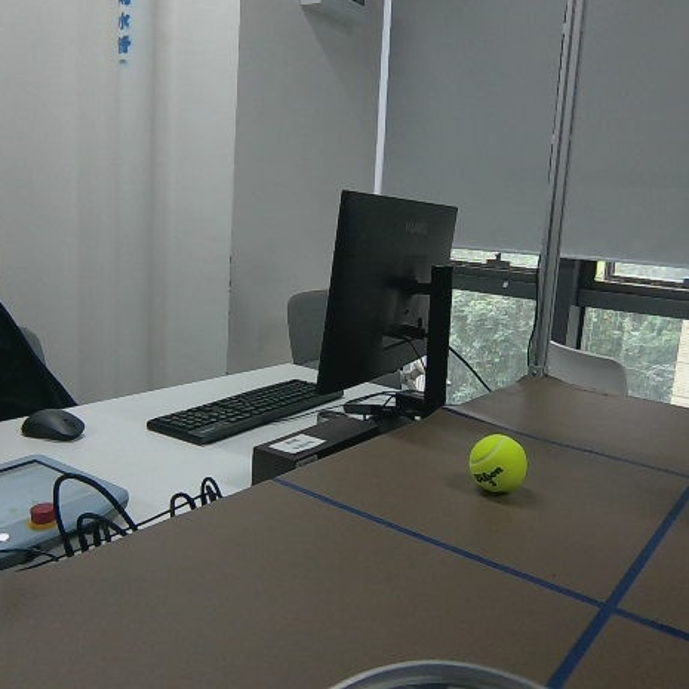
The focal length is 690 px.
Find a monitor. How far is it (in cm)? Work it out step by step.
Position in the image: (387, 307)
Edges: (382, 374), (403, 199)
Size in the image = √((403 - 382)² + (374 - 199)²) = 176 px
True size ≈ 31.2 cm
Distance from the camera = focal length · true size / size in the image = 690 · 31.2 / 176 = 122.3 cm
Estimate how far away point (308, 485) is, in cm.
79.9
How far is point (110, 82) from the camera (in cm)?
243.3
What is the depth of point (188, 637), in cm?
50.7
